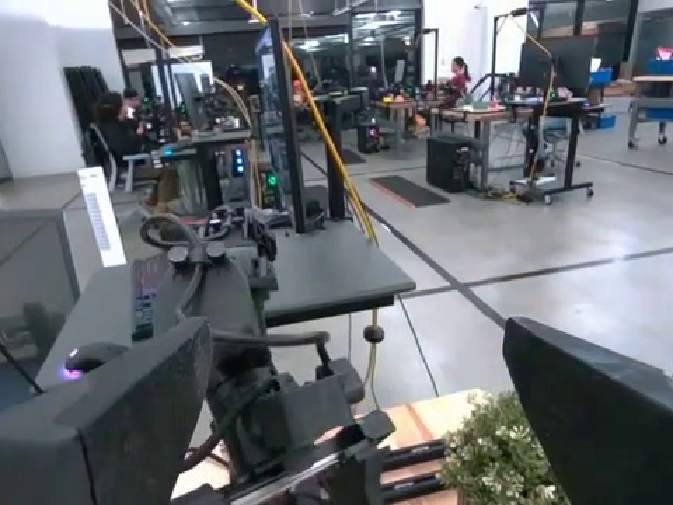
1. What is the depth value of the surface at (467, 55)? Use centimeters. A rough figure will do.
550 centimeters.
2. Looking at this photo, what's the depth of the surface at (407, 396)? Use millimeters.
2124 millimeters, roughly.
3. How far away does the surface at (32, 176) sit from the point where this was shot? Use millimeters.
That's 5379 millimeters.
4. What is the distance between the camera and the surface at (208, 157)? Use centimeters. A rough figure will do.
Somewhere near 351 centimeters.
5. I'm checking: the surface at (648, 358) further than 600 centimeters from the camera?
no
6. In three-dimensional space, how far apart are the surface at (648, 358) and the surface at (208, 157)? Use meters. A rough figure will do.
About 3.09 meters, straight-line.
